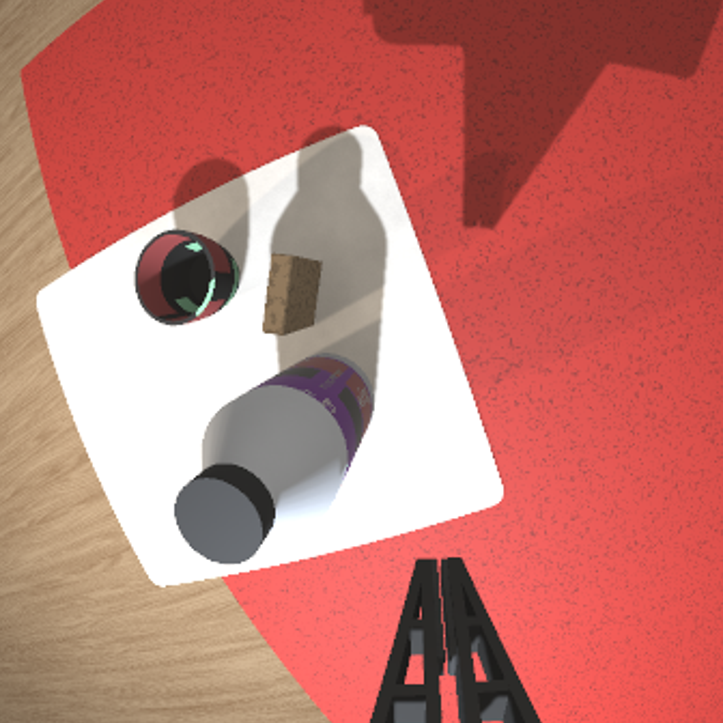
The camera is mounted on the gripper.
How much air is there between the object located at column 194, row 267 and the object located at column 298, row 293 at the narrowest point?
3cm.
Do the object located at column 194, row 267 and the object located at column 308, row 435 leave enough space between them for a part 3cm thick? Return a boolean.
True
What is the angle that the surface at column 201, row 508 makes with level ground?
0 deg.
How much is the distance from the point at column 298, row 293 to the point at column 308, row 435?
9cm.
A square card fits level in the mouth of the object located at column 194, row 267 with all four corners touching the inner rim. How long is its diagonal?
5cm.
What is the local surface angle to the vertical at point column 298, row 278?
2 deg.
